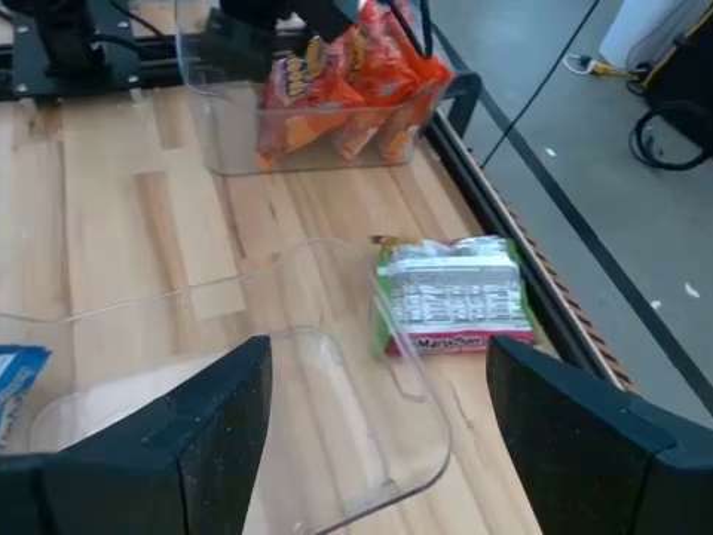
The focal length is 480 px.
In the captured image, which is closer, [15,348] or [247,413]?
[247,413]

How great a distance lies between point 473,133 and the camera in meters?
1.98

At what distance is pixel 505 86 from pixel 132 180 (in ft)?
6.89

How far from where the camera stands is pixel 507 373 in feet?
0.32

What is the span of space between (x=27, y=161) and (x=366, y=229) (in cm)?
33.8

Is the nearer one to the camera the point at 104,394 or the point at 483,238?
the point at 104,394

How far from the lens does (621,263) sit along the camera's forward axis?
169.5 centimetres

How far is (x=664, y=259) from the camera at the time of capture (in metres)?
1.75

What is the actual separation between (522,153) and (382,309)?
174.7 centimetres

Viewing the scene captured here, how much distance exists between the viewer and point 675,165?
201.2 cm

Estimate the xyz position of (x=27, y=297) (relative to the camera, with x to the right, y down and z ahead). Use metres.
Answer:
(-0.266, 0.025, 0.377)

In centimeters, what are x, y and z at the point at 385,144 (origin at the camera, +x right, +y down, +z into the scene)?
(3.0, -12.8, 50.8)

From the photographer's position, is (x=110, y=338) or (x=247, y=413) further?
(x=110, y=338)

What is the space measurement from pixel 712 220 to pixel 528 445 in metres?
2.28

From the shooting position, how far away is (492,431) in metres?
0.38

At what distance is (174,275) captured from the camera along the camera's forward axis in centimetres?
41.2

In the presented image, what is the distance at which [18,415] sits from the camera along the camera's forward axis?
328 mm
